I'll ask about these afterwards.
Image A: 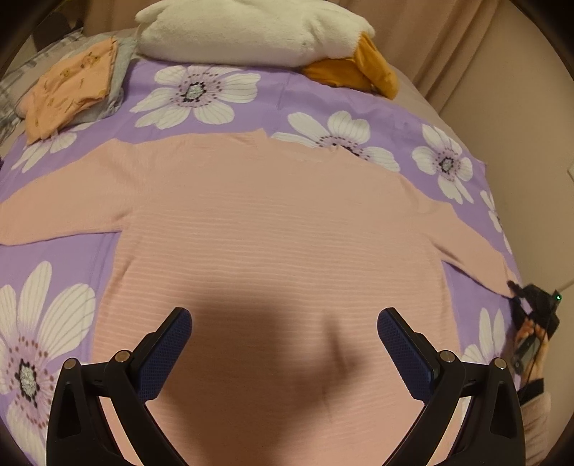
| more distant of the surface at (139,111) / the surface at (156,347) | surface at (139,111) |
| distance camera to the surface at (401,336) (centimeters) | 8.0 |
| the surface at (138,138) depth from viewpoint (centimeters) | 28.2 |
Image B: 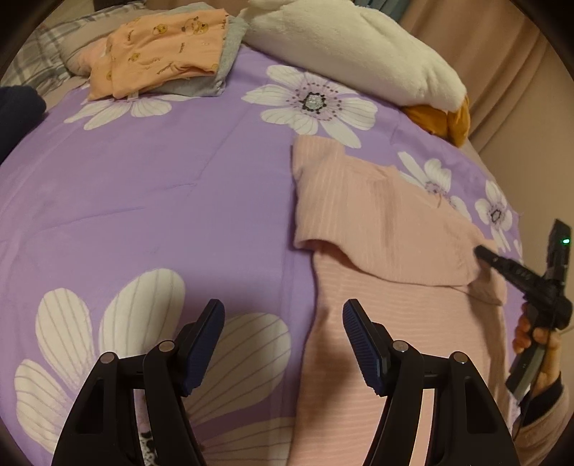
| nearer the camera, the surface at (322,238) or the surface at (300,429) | surface at (300,429) |
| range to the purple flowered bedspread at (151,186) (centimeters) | 17.4 |
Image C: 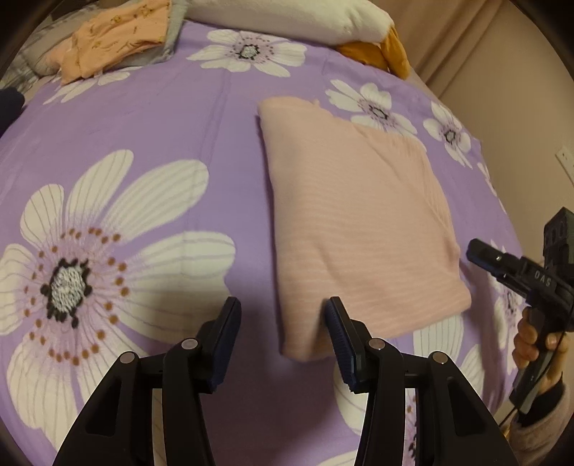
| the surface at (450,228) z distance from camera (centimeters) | 18.8 |
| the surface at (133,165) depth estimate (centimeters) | 15.2 |
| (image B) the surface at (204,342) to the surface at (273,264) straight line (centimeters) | 9.3 |
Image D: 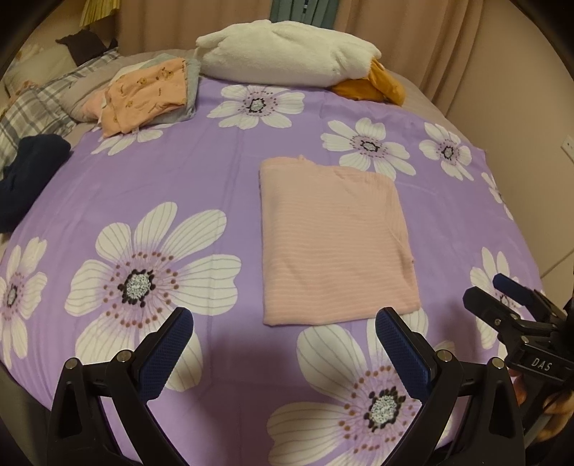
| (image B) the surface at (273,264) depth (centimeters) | 17.0 |
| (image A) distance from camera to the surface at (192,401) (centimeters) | 12.1 |
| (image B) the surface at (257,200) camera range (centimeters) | 20.0 |
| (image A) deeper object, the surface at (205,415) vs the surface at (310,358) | surface at (310,358) |
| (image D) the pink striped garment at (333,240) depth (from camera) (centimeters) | 25.3 |
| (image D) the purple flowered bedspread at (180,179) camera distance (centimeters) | 32.5 |
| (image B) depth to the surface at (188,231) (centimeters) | 16.3 |
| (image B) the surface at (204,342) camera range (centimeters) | 8.5 |
